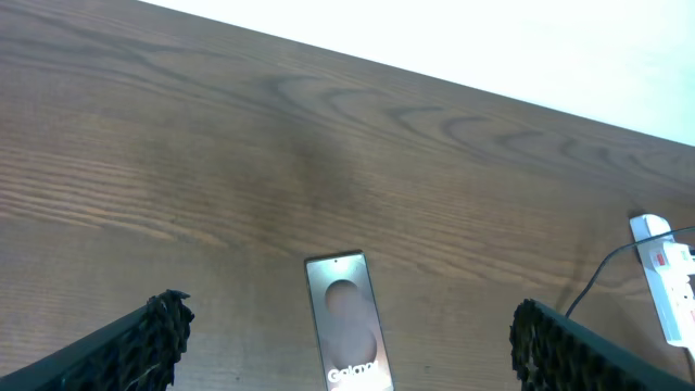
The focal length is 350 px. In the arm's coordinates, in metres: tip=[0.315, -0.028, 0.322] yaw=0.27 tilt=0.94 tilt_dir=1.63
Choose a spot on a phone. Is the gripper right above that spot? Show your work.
Phone: at (341, 294)
Going straight down, the gripper lands at: (264, 354)
Offset right in the picture ≈ 0.084 m
Offset up in the picture ≈ 0.067 m
Picture right, in the arm's axes = (cos(yaw), sin(yaw)) = (cos(0.27), sin(0.27)) = (0.964, 0.267)
Picture up, in the arm's axes = (-sin(yaw), cos(yaw)) = (-0.267, 0.964)
Move = offset right · picture right + offset up · picture up = 0.084 · (0.964, 0.267) + 0.067 · (-0.267, 0.964) = (0.063, 0.087) m
Target = tip + move = (0.315, -0.028) + (0.063, 0.087) = (0.378, 0.059) m
Length of the move = √(0.063² + 0.087²) = 0.107 m
Lined up (within 0.02 m)? 0.107 ≥ 0.02, so no
